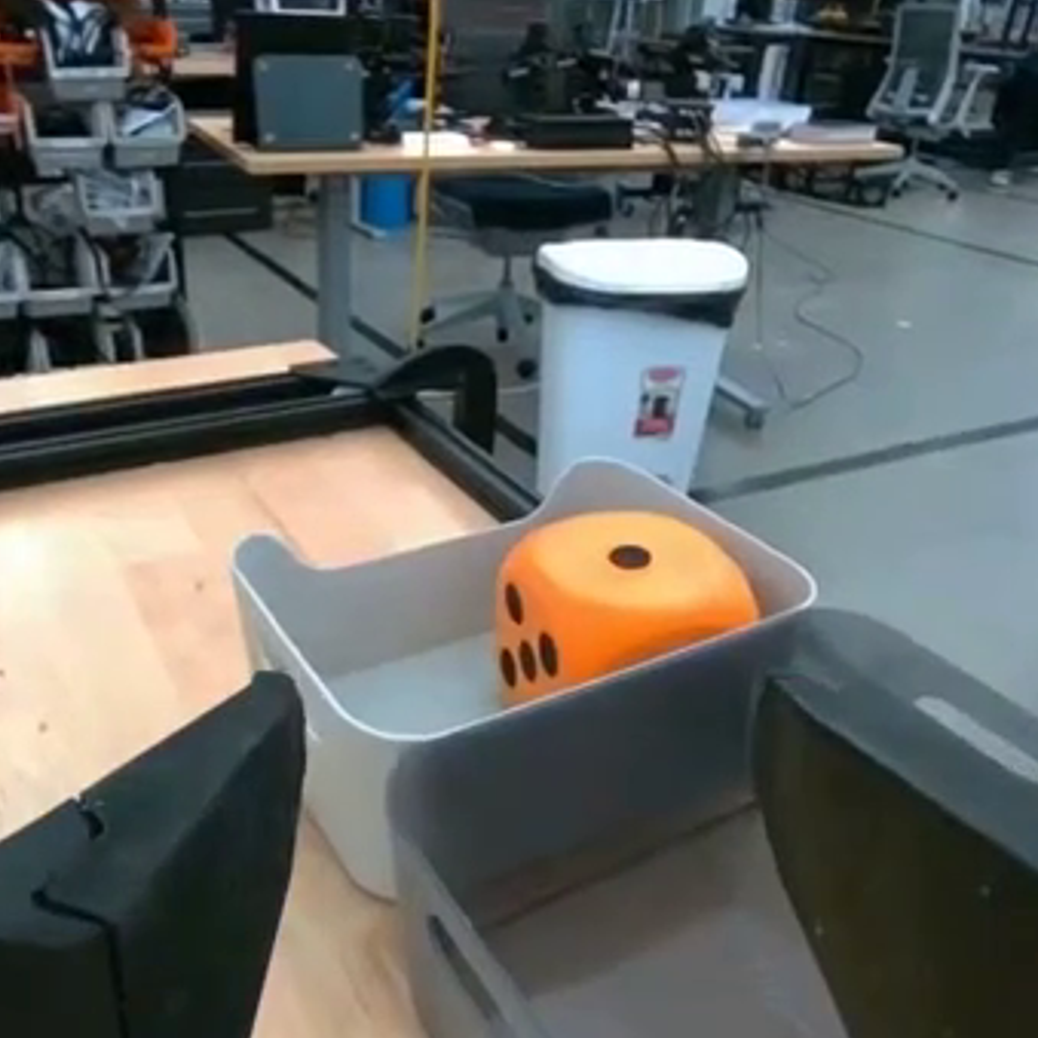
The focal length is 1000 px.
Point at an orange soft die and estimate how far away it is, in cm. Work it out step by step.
Position in the image: (623, 598)
Edges: (493, 629), (722, 548)
Span in pixels = √((722 − 493)² + (629 − 548)²) = 243 px
Actual span ≈ 9.3 cm
Distance from the camera = focal length × actual span / span in pixels = 1000 × 9.3 / 243 = 38.3 cm
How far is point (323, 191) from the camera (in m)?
2.548
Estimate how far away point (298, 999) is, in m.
0.305
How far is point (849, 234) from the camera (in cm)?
490.7
